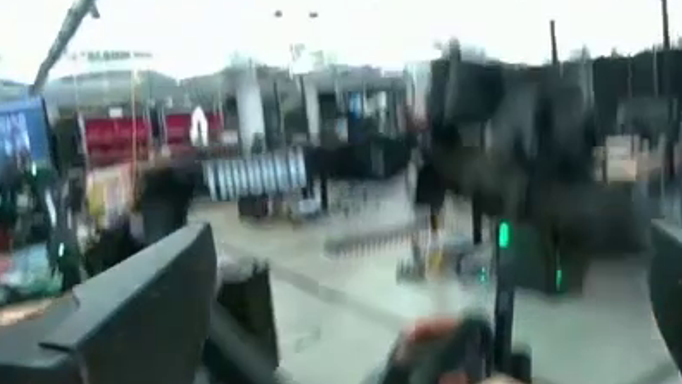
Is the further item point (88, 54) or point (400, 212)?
point (400, 212)

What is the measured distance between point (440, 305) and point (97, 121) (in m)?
2.69

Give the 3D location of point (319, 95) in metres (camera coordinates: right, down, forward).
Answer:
(-0.159, -0.734, 4.238)

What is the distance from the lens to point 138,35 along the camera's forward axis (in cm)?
406.6

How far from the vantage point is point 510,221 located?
0.41 metres

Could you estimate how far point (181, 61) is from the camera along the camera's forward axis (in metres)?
4.16

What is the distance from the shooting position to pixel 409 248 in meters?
4.69

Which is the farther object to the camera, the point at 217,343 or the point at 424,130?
the point at 217,343

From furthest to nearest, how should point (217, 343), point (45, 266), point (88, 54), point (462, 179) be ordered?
point (88, 54), point (45, 266), point (217, 343), point (462, 179)

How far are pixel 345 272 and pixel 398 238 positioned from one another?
33.73 inches

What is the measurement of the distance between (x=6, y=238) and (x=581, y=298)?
2926 mm

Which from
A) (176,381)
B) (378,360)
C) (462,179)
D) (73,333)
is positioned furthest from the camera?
(378,360)

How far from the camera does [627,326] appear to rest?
2.83 m

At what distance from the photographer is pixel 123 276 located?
0.274 feet

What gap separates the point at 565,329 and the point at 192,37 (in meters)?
3.21

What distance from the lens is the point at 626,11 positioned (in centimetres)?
386.6

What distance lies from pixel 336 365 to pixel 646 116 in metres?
2.38

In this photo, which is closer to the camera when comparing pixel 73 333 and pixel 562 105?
pixel 73 333

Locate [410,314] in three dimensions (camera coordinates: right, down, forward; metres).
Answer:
(0.414, 0.715, 3.320)

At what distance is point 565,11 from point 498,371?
3220 mm

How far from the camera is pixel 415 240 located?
4.56 meters

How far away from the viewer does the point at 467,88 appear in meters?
0.44

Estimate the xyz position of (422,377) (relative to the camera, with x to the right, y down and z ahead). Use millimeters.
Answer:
(212, 477, 1458)
